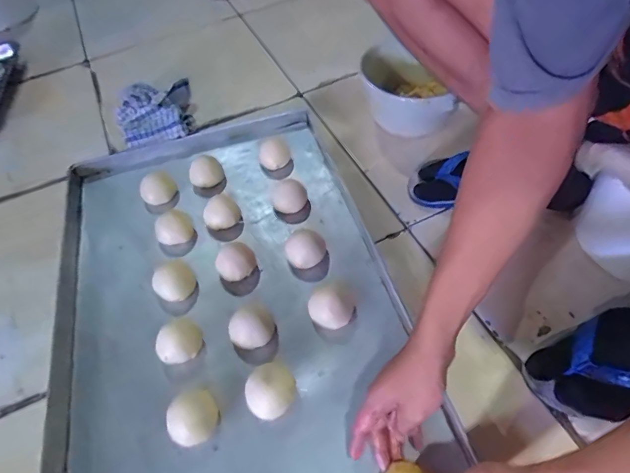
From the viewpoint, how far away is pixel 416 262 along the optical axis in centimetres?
59.0

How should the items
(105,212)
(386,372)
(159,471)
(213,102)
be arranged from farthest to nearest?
(213,102) → (105,212) → (159,471) → (386,372)

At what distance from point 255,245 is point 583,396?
45.7 cm

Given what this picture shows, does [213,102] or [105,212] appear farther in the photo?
[213,102]

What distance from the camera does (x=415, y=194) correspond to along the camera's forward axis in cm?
62.6

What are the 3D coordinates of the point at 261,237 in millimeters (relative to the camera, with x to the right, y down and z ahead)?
(-85, 2, 609)

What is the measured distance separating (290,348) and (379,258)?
186mm

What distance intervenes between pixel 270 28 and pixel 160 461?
106.3 centimetres

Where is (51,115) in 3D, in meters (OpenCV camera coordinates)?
(-0.693, -0.319, 1.019)

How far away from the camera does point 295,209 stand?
64.0 centimetres

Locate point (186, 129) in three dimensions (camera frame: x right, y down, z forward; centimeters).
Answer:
(-24.6, -20.6, 74.5)

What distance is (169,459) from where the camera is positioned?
0.448m

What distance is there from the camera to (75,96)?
1.027 m

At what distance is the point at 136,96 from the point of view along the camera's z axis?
76.9 centimetres

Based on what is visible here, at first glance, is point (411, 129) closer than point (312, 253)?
No

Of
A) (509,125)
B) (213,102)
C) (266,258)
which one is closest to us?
(509,125)

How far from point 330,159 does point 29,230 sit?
557 millimetres

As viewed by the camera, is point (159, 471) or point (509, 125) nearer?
point (509, 125)

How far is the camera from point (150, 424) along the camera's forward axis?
0.470 m

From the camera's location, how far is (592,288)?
0.527 m

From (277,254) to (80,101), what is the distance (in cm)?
82.9

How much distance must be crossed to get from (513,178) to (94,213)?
2.031 feet

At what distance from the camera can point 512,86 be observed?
0.302 m
